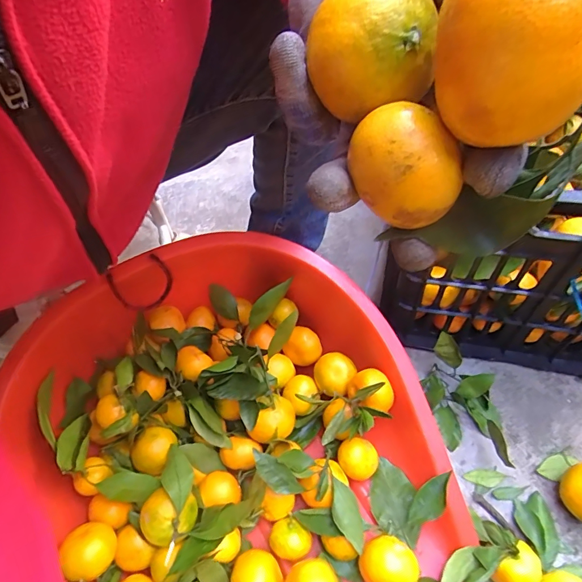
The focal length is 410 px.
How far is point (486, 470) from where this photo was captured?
515mm

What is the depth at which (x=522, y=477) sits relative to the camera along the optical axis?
511 mm

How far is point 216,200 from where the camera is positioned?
33.69 inches

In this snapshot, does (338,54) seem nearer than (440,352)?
Yes

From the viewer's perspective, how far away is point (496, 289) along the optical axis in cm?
50.0

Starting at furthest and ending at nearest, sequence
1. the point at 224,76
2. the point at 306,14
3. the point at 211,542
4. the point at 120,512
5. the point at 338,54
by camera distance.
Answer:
the point at 120,512 → the point at 211,542 → the point at 224,76 → the point at 306,14 → the point at 338,54

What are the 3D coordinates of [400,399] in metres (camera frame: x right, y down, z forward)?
(0.130, 0.129, 0.488)

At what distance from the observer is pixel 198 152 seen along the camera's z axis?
1.524ft

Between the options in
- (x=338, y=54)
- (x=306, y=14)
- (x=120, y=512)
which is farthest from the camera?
(x=120, y=512)

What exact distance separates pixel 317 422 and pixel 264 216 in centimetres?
28.0

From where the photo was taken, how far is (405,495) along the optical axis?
486 mm

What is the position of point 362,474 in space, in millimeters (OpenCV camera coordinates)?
(85, 218, 486)

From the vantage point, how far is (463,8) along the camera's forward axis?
132 mm

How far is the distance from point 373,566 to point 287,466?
0.429 feet

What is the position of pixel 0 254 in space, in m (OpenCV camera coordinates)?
(-0.139, -0.017, 0.193)

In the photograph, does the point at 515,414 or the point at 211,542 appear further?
the point at 515,414

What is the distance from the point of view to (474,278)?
50.0 centimetres

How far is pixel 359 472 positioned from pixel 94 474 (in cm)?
31.1

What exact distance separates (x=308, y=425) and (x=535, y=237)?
13.49 inches

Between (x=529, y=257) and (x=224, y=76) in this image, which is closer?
(x=224, y=76)

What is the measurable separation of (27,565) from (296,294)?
396mm

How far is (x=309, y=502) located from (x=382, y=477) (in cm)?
10.1

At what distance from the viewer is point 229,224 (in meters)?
0.807
